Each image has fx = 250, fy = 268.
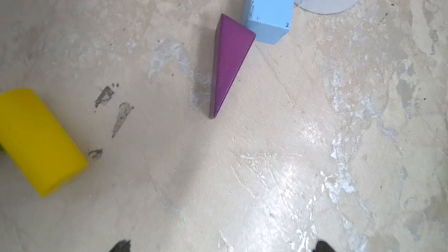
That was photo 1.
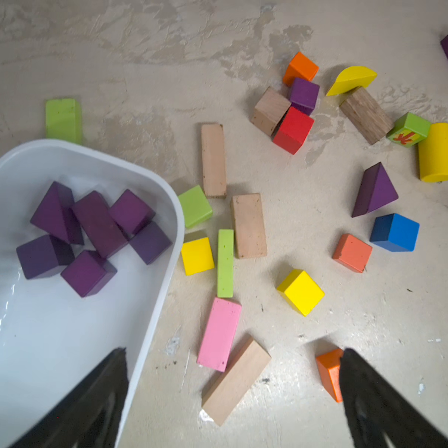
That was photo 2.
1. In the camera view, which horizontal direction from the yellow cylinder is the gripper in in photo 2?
left
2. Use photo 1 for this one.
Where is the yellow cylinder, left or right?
left
